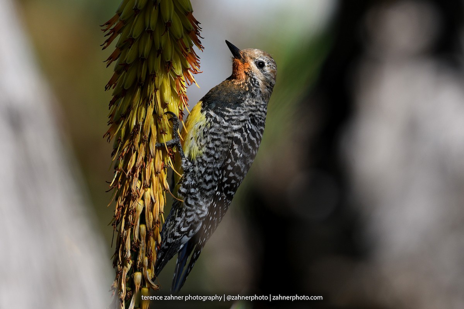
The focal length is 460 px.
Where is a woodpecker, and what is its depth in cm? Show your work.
Location: (215, 157)
Edge pixels: (171, 288), (258, 49)
Apparent size = sqrt((258 - 171)**2 + (288 - 49)**2) = 254 px
True size ~ 19.0 cm
Distance = focal length * true size / apparent size = 460 * 19.0 / 254 = 34.4 cm
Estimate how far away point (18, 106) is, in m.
0.176
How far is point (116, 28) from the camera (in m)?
0.242
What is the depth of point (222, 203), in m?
0.352
